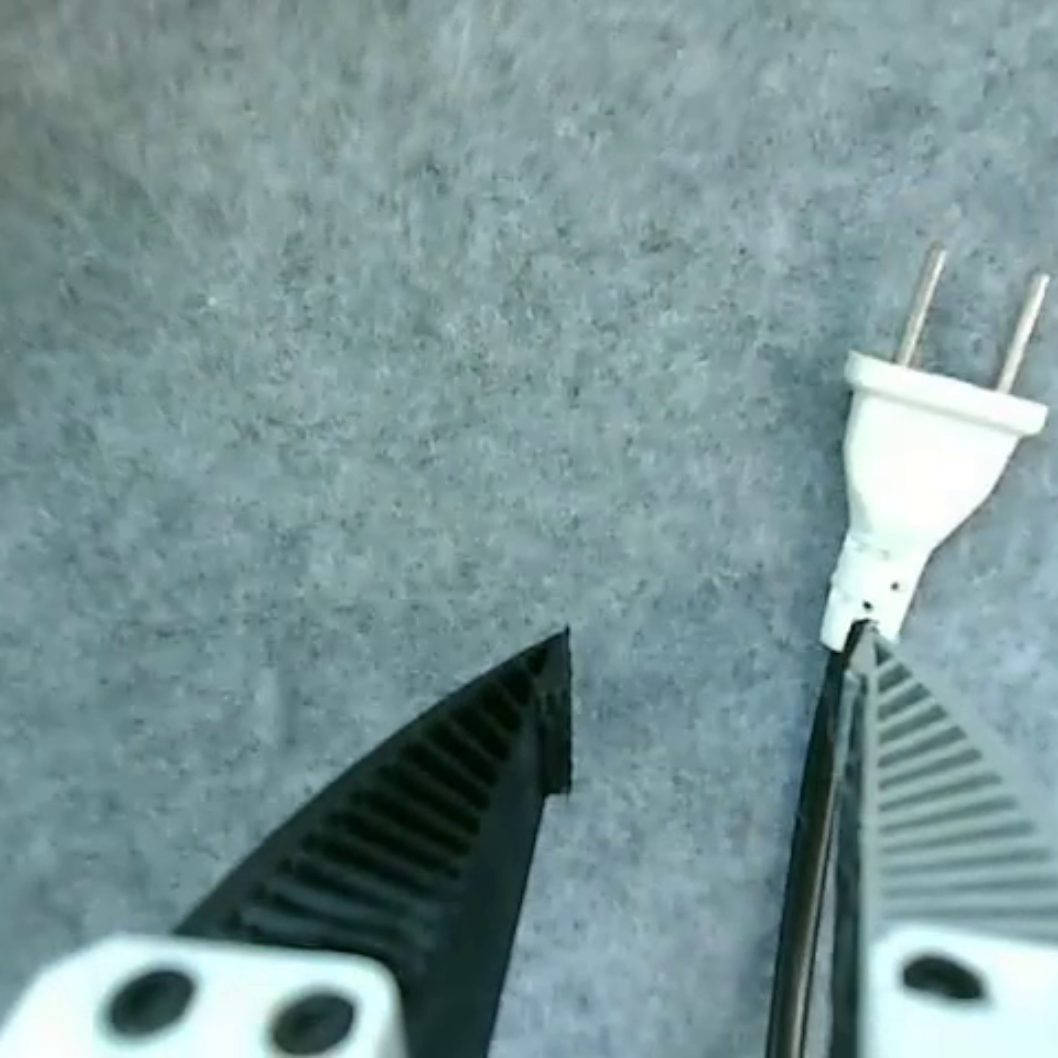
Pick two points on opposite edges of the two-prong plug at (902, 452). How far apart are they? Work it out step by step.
Physical span ≈ 2.0 cm
Opposite edges: (842, 447), (1008, 462)
Apparent span = √((1008 − 842)² + (462 − 447)²) = 167 px
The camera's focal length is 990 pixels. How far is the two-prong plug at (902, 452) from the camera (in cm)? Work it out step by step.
Distance = focal length × physical span ÷ apparent span = 990 × 2.0 ÷ 167 = 11.9 cm
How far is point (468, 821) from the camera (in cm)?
9.8
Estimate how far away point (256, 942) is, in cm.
8.0
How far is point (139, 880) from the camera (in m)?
0.16
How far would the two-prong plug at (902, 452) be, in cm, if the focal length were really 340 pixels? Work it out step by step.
Distance = focal length × physical span ÷ apparent span = 340 × 2.0 ÷ 167 = 4.1 cm
